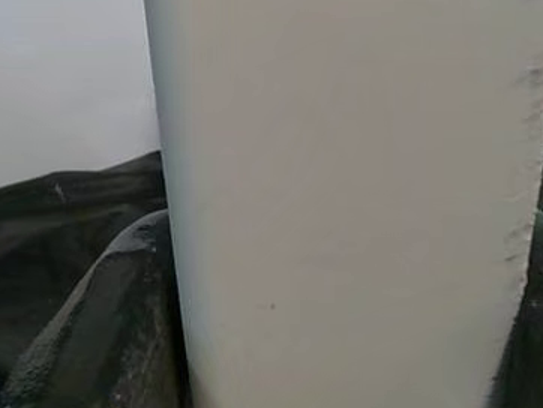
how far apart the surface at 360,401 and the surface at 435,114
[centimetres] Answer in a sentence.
The actual distance between the surface at 360,401 and the surface at 435,114 is close to 3.6 centimetres.
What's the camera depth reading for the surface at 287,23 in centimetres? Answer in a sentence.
Looking through the camera, the surface at 287,23 is about 5.7 centimetres away.
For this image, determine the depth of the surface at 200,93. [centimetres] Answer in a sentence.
The surface at 200,93 has a depth from the camera of 6.0 centimetres.
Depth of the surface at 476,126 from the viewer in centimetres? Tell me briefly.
The depth of the surface at 476,126 is 6.1 centimetres.
